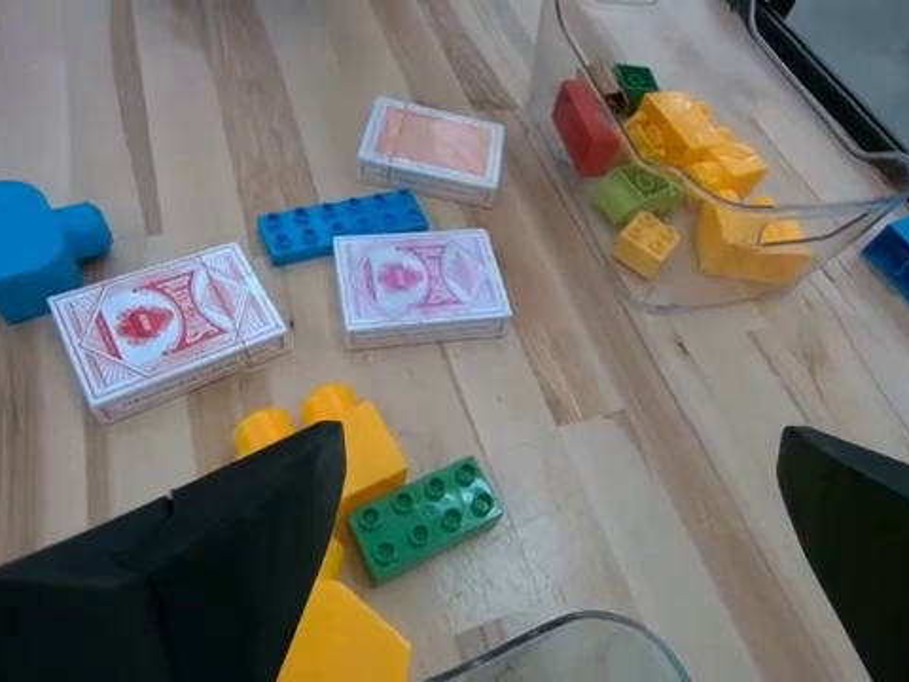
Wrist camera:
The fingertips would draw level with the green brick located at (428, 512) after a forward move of 138 mm.
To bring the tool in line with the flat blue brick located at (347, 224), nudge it left.
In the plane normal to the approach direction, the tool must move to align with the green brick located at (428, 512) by 47 mm to the left and 114 mm down.
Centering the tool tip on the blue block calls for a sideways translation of 244 mm to the left.
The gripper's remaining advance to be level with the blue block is 192 mm.
